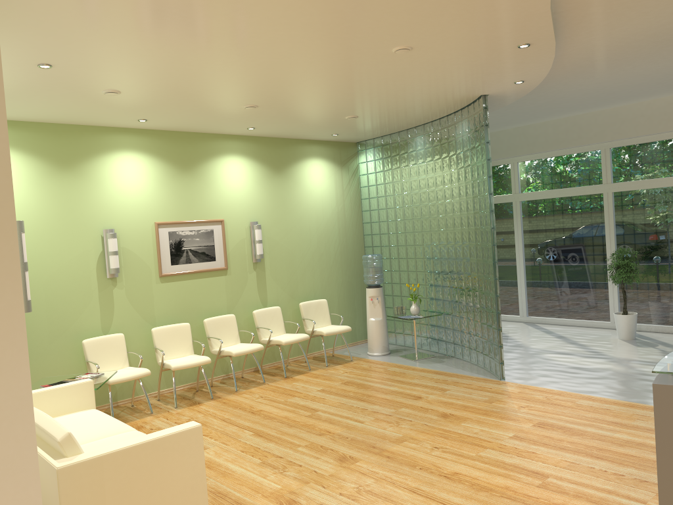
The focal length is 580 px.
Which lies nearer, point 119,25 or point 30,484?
point 30,484

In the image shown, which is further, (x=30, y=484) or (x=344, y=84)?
(x=344, y=84)

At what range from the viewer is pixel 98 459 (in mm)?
3267

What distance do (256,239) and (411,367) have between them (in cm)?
278

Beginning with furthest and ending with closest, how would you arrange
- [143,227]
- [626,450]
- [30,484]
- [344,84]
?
[143,227]
[344,84]
[626,450]
[30,484]

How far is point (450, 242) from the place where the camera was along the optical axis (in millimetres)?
8080

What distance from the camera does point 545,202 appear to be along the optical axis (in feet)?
33.3

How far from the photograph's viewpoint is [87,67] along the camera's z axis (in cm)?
467

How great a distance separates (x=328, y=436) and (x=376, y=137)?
17.5 ft

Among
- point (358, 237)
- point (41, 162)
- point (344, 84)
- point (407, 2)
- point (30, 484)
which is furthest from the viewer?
point (358, 237)

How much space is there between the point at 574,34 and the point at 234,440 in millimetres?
4849

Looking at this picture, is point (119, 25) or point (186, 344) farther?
point (186, 344)

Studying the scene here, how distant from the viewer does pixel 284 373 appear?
7.78 meters

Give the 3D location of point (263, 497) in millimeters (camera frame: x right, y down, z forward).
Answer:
(-535, 1787, 4254)

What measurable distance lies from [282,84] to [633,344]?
6151mm

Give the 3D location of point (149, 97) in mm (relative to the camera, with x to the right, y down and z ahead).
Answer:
(-1852, -1533, 5773)

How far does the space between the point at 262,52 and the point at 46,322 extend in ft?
13.2

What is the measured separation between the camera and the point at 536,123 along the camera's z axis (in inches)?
395

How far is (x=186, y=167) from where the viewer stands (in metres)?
7.67

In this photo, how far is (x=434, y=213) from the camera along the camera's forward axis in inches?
330

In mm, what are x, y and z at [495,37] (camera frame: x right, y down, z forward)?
(1268, -1720, 4658)

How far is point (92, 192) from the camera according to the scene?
22.5ft

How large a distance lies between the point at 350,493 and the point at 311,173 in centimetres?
573
